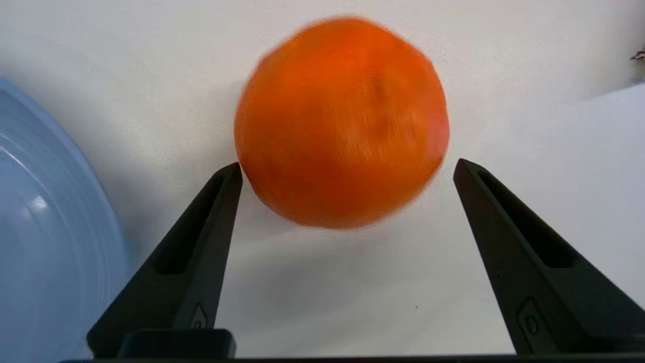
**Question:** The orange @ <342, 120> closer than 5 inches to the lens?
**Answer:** yes

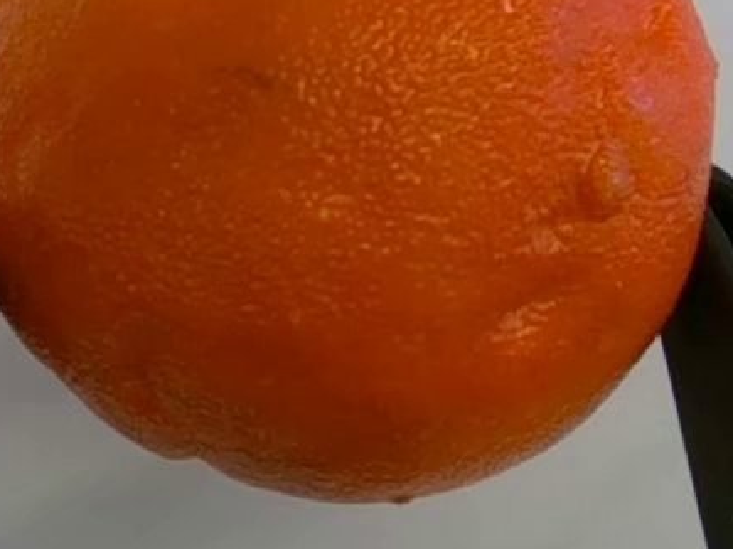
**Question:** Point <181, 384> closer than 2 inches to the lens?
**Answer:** no

